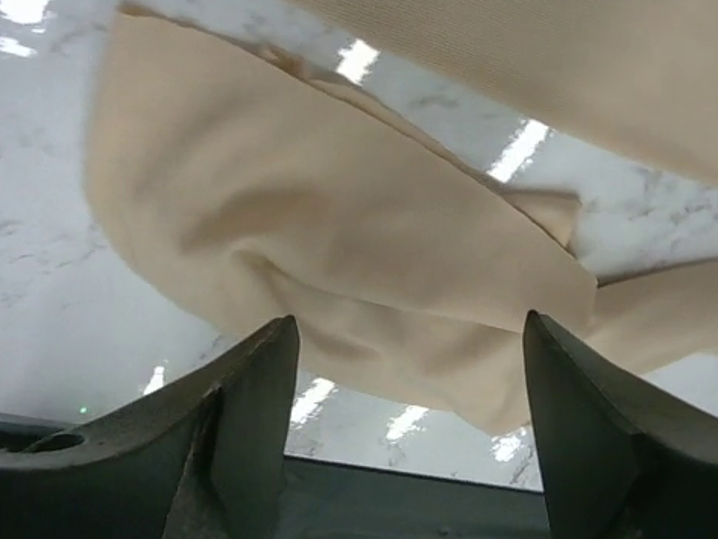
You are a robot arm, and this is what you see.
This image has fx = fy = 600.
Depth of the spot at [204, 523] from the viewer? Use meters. Its depth is about 0.086 m.
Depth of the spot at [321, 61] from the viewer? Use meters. Its depth is about 0.185 m.
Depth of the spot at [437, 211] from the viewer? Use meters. Its depth is about 0.233 m.
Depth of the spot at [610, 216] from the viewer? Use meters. Its depth is about 0.252 m.
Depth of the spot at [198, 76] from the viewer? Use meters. Its depth is about 0.182 m.
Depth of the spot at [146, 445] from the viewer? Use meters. Its depth is about 0.072 m.
